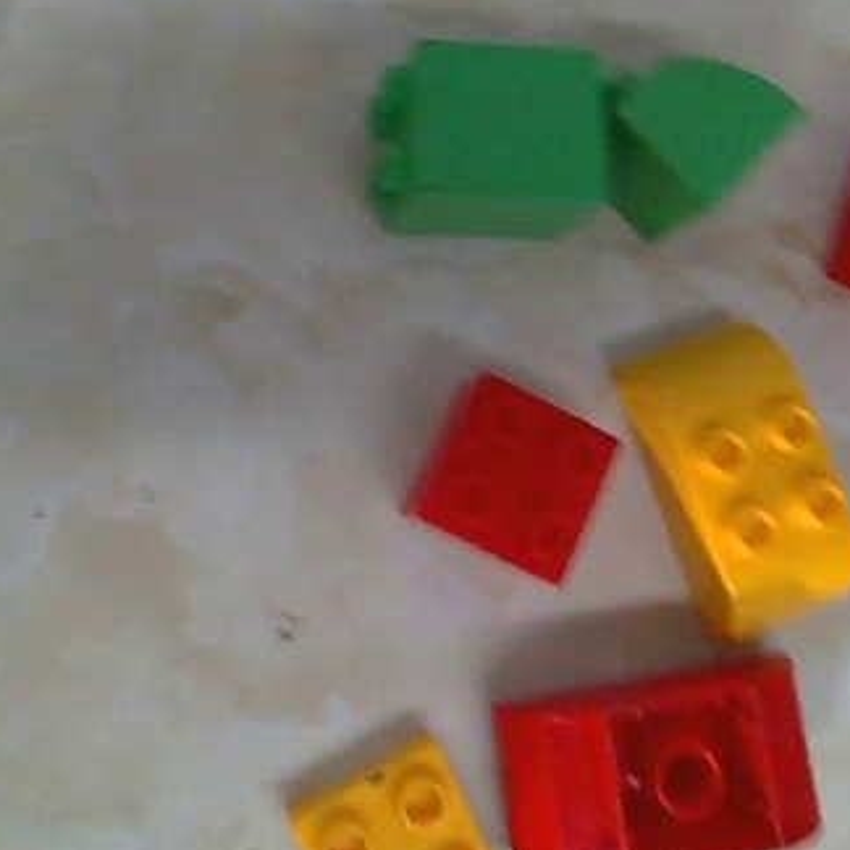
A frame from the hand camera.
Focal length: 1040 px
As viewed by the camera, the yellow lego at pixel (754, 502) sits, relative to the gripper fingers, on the right.
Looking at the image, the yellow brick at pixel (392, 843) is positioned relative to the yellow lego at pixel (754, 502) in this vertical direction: down.
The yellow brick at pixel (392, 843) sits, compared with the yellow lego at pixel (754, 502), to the left in the photo.
